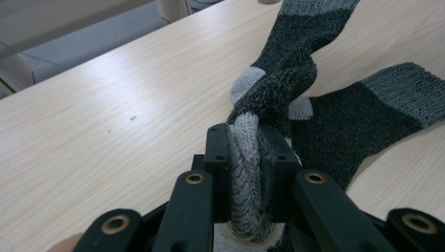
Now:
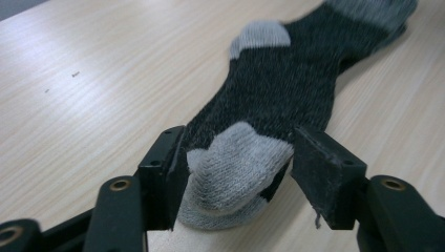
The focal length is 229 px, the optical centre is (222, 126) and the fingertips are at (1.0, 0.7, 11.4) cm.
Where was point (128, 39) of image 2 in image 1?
[180, 88]
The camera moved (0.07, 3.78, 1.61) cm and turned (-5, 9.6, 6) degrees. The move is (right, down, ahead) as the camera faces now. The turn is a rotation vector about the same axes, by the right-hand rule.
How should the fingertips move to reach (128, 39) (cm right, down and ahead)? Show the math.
Match in image 1: (180, 88)
Lens distortion: small
With the camera's turn undone = (180, 88) rotated by (5, -9.6, -6) degrees = (132, 72)
Parallax in y = 72 - 39 = 33 px
Pixels from centre = 72 - 126 = -54 px
Depth = (focal length * move down - pixels from centre * move ahead) / parallax = (229 * 3.78 - (-54) * 1.61) / 33 = (865.62 - (-86.94)) / 33 = 952.56 / 33 = 28.9 cm
Right of the camera: about -12.0 cm
Down from the camera: about -11.1 cm
From the fingertips = (right, down, depth) - fingertips = (-12.0, -11.1, 28.9) - (1.0, 0.7, 11.4) = (-13.0, -11.8, 17.5) cm
Between the fingers? no
